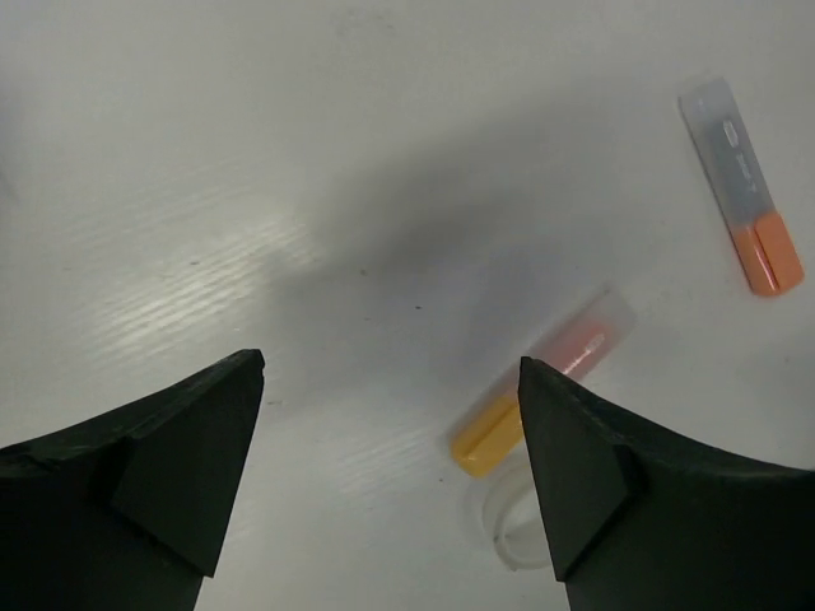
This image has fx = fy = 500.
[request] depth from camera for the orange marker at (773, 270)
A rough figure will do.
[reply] about 10 inches
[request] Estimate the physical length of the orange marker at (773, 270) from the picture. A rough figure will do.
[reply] about 4 inches
